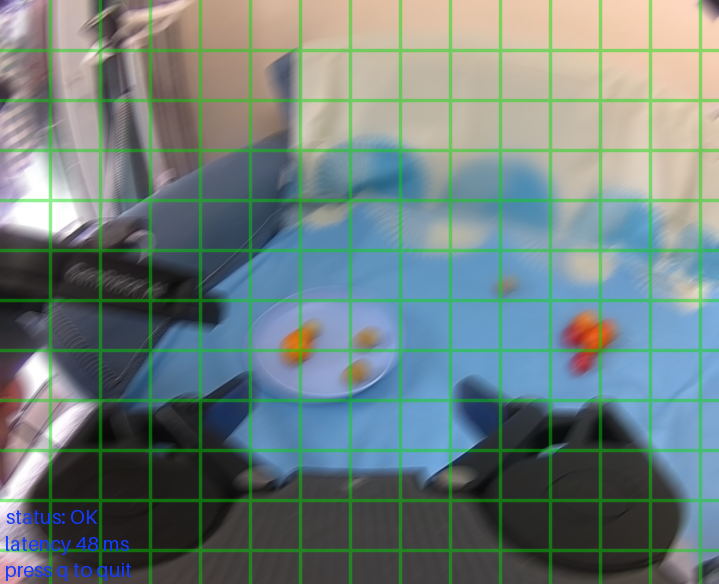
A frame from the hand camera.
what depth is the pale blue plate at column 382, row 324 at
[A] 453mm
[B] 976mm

[A] 453mm

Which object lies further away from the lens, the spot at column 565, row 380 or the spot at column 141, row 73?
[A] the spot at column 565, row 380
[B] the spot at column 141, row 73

[B] the spot at column 141, row 73

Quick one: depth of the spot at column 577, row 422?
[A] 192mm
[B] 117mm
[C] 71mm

[C] 71mm

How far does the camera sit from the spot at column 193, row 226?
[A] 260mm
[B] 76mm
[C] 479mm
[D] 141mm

[C] 479mm

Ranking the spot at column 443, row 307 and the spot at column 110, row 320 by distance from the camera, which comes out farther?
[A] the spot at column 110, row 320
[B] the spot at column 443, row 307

[B] the spot at column 443, row 307

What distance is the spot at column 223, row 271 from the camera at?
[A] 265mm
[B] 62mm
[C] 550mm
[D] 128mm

[C] 550mm

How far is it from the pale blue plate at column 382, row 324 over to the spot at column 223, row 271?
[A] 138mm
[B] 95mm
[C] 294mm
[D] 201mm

[C] 294mm

